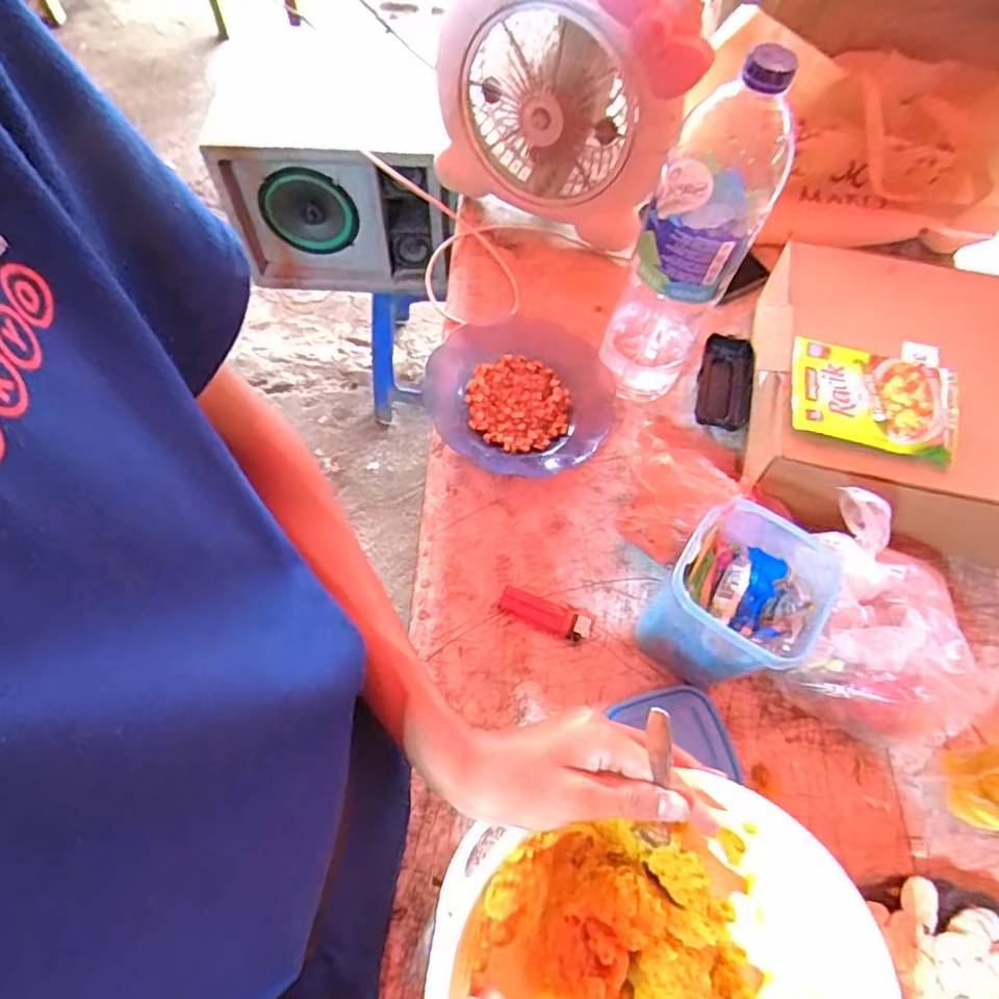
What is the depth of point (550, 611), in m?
0.537
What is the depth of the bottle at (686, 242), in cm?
53.0
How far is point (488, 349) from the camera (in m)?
0.594
